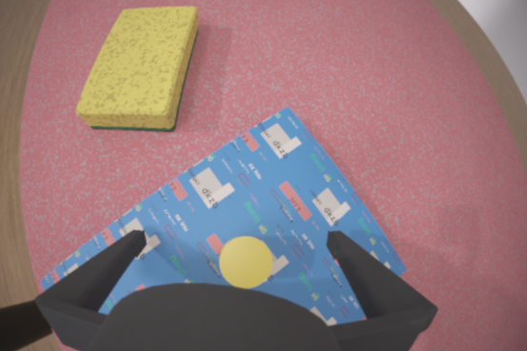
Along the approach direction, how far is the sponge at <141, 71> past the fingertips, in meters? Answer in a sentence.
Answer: The axial distance from the jaws to the sponge at <141, 71> is 0.049 m.
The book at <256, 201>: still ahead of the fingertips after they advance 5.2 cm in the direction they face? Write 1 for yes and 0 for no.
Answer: 0
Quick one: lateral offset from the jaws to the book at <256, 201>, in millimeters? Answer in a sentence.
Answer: The lateral offset of the book at <256, 201> from the gripper fingertips is 13 mm right.
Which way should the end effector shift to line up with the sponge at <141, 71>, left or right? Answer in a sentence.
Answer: Relative to my fingers, the sponge at <141, 71> is on my left.
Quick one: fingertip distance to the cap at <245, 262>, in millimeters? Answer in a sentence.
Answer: The cap at <245, 262> sits 18 mm from the gripper's fingertips.
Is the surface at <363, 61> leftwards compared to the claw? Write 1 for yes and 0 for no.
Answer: 0
